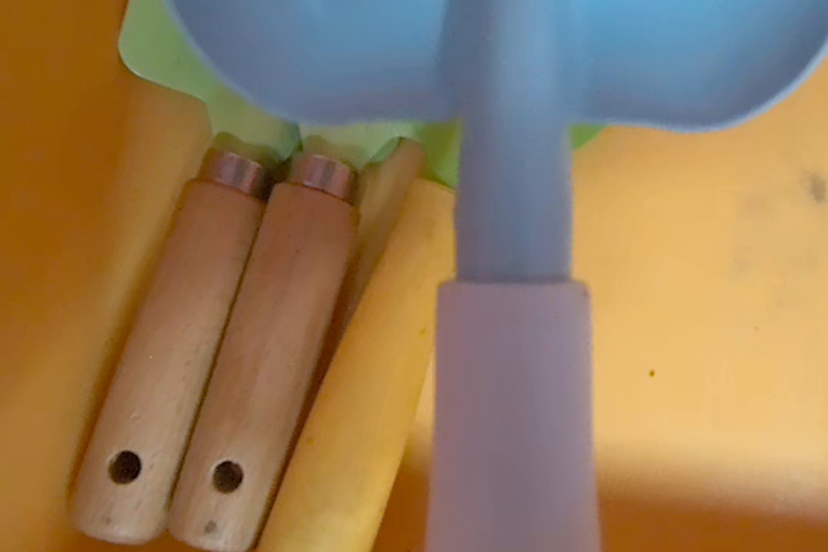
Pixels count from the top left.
Judging by the image, how wide do you think the pale handle seen at [181, 319] is?
1.9 centimeters
